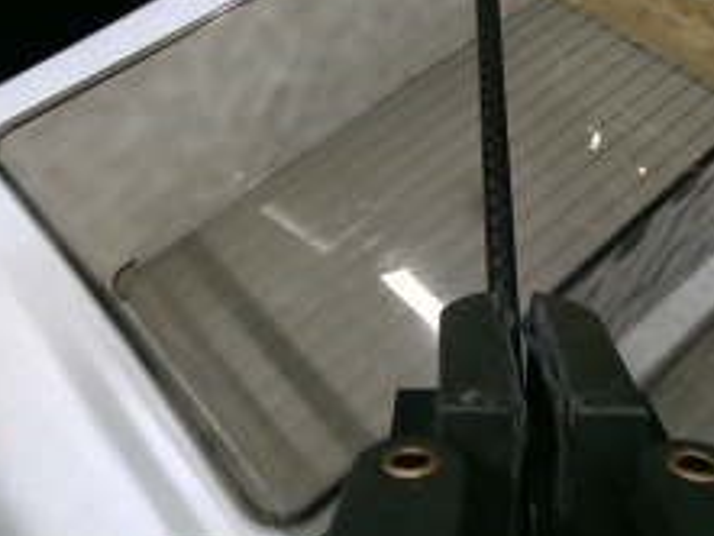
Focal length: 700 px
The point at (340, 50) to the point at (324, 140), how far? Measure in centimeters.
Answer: 3.9 cm.
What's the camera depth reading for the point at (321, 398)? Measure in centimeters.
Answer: 24.0 cm.
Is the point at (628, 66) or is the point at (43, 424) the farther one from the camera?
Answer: The point at (628, 66).
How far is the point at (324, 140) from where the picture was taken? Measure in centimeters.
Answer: 30.6 cm.
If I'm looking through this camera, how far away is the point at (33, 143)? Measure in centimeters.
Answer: 23.0 cm.
